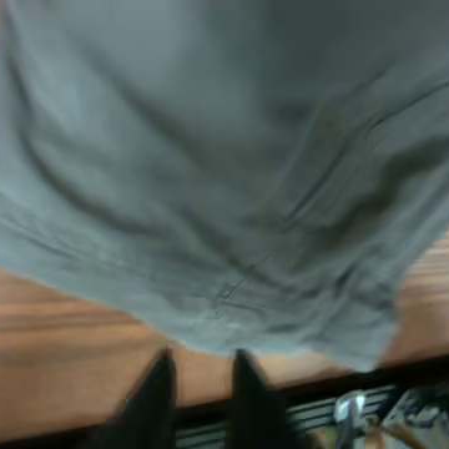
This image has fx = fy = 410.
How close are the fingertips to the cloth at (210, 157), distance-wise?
approximately 123 millimeters
